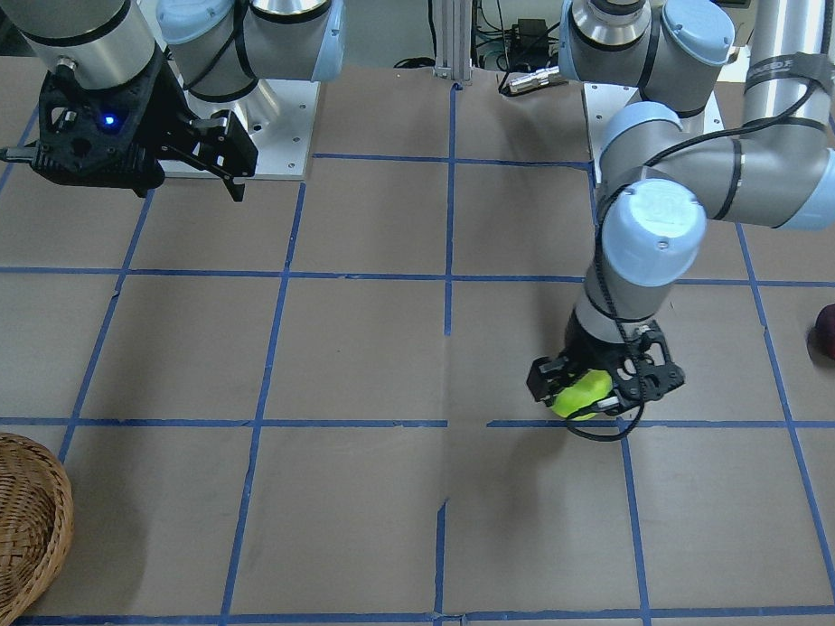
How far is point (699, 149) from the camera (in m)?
0.56
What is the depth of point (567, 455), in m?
0.84
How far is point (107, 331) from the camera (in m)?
0.90
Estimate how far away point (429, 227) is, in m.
1.02
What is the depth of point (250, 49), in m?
0.91
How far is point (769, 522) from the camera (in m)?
0.81
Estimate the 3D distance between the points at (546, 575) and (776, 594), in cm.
28.0
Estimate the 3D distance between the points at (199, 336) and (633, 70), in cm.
75.4
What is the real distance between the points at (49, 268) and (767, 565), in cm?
108.8
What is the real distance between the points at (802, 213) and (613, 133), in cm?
18.5
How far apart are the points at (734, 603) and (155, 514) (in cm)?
71.3
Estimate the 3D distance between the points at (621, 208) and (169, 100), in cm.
36.3
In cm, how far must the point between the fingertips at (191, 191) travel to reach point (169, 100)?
14.1
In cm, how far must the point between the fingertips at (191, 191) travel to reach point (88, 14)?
23.0
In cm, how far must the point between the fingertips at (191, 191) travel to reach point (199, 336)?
34.2
